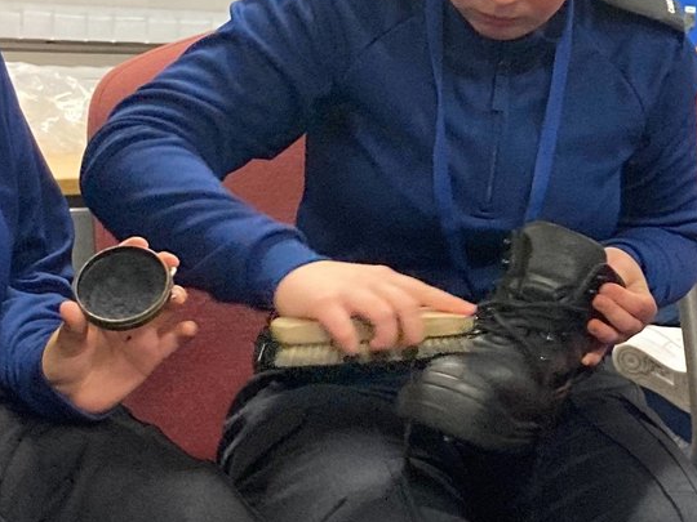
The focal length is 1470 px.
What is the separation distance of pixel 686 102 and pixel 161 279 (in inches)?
20.8

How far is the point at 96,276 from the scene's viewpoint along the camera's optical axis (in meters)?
1.11

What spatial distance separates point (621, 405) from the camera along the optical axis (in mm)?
1216

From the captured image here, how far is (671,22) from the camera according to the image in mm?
1320

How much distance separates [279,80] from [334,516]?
16.2 inches

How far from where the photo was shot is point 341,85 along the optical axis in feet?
4.24

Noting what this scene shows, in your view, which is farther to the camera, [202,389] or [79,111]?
[79,111]

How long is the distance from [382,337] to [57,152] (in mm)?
1339

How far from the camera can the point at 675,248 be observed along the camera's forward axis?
1.32m

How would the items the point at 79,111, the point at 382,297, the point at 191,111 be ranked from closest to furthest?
the point at 382,297 → the point at 191,111 → the point at 79,111

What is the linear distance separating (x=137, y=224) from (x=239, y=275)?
12cm

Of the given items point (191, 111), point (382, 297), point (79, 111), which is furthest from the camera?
point (79, 111)

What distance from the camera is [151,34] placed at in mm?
3021

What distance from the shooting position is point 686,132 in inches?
52.8

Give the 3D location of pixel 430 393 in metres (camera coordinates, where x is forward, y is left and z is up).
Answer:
(1.03, -0.06, -0.09)

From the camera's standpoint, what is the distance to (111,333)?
113 cm

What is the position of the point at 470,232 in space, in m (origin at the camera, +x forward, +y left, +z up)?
(1.26, -0.10, 0.02)

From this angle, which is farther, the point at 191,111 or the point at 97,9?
the point at 97,9

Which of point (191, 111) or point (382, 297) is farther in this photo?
point (191, 111)

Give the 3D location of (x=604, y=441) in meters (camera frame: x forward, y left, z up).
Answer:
(1.16, -0.20, -0.14)

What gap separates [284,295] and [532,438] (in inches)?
8.4

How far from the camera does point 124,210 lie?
1.24 meters

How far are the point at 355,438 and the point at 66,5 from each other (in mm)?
1940
